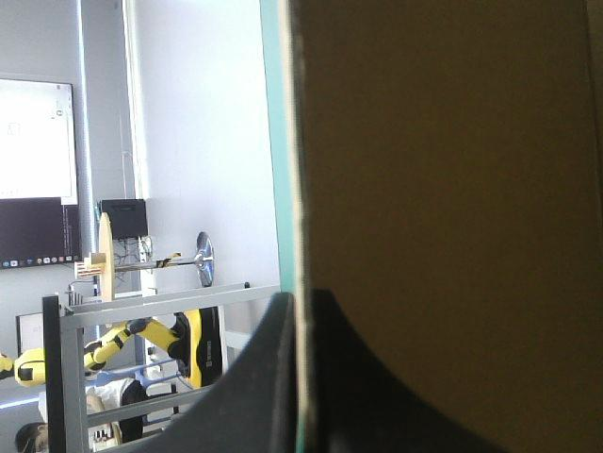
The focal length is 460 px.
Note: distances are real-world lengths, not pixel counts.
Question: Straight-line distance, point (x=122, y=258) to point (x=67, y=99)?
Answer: 2.19 meters

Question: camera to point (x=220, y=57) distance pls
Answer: 3.33 meters

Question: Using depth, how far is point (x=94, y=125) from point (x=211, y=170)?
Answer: 3.21 meters

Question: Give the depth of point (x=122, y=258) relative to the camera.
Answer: 5.71 meters

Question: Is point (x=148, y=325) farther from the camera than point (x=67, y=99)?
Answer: no

